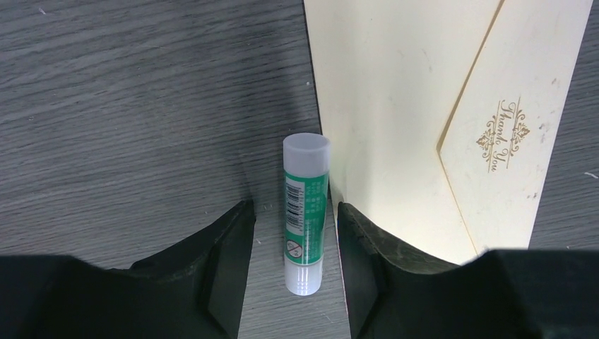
Quick check: width of the glue stick @ [306, 146]? Use a full sentence.
Answer:
To grasp the glue stick @ [306, 146], the gripper must open about 0.017 m.
between the envelope @ [443, 73] and the small white cap @ [302, 275] which is further from camera
Use a full sentence.
Answer:
Of the envelope @ [443, 73] and the small white cap @ [302, 275], the one with the larger depth is the small white cap.
